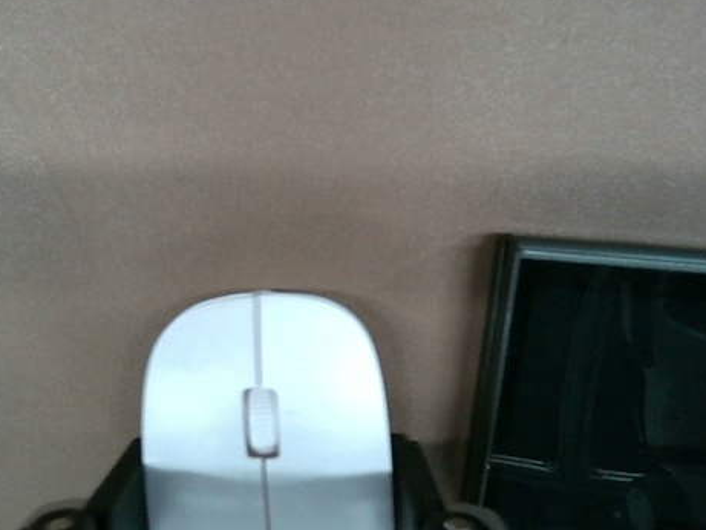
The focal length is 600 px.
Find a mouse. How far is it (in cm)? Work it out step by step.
Pixel: (268, 458)
Opposite edges: (143, 466), (391, 455)
Span in the image = √((391 - 143)² + (466 - 455)²) = 248 px
Actual span ≈ 5.6 cm
Distance from the camera = focal length · actual span / span in the image = 600 · 5.6 / 248 = 13.5 cm
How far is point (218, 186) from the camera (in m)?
0.143
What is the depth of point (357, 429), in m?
0.130
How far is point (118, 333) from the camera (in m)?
0.150
